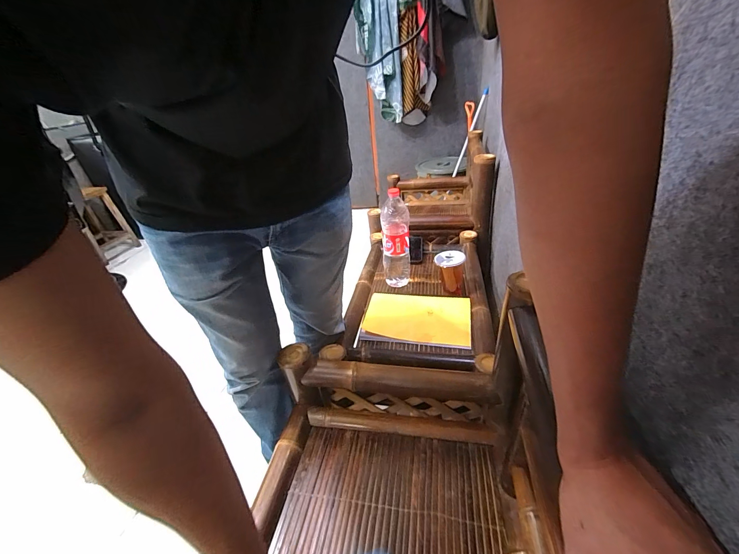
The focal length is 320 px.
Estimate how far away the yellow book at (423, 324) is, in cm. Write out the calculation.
Opposite edges: (364, 312), (471, 324)
Real size ≈ 30.8 cm
Apparent size = sqrt((471 - 364)^2 + (324 - 312)^2) = 108 px
Distance from the camera = focal length * real size / apparent size = 320 * 30.8 / 108 = 91.3 cm
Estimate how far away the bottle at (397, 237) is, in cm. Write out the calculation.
Opposite edges: (394, 187), (395, 287)
Real size ≈ 32.0 cm
Apparent size = sqrt((395 - 394)^2 + (287 - 187)^2) = 100 px
Distance from the camera = focal length * real size / apparent size = 320 * 32.0 / 100 = 102.4 cm
